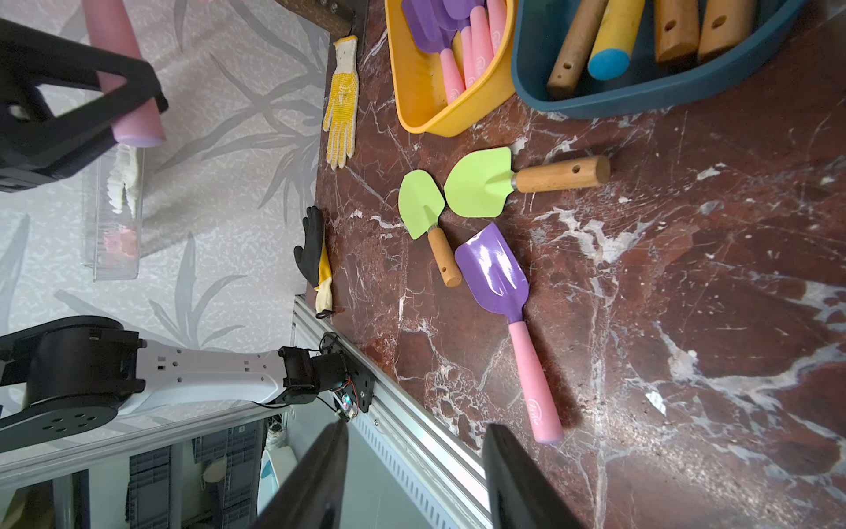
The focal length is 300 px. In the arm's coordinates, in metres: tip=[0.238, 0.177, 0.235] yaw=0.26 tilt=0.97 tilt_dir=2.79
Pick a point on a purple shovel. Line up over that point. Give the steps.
Purple shovel: at (495, 278)
Spot straight below the gripper: (631, 340)
Offset right in the picture ≈ -0.121 m
Offset up in the picture ≈ 0.046 m
Picture right, in the arm's axes = (cos(yaw), sin(yaw)) = (cos(0.26), sin(0.26)) = (0.966, 0.257)
Picture up, in the arm's axes = (-sin(yaw), cos(yaw)) = (-0.257, 0.966)
Move = offset right × picture right + offset up × picture up = -0.121 × (0.966, 0.257) + 0.046 × (-0.257, 0.966) = (-0.129, 0.013) m
New position = tip + move = (0.238, 0.177) + (-0.129, 0.013) = (0.109, 0.190) m
Distance to move = √((-0.129)² + 0.013²) = 0.130 m
Lined up before moving (within 0.02 m)? 0.130 ≥ 0.02, so no
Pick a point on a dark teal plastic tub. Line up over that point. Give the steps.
Dark teal plastic tub: at (647, 89)
Spot straight below the gripper: (631, 340)
Offset right in the picture ≈ 0.027 m
Offset up in the picture ≈ 0.155 m
Picture right, in the arm's axes = (cos(yaw), sin(yaw)) = (cos(0.26), sin(0.26)) = (0.966, 0.257)
Picture up, in the arm's axes = (-sin(yaw), cos(yaw)) = (-0.257, 0.966)
Move = offset right × picture right + offset up × picture up = 0.027 × (0.966, 0.257) + 0.155 × (-0.257, 0.966) = (-0.014, 0.157) m
New position = tip + move = (0.238, 0.177) + (-0.014, 0.157) = (0.224, 0.334) m
Distance to move = √((-0.014)² + 0.157²) = 0.158 m
Lined up before moving (within 0.02 m)? 0.158 ≥ 0.02, so no
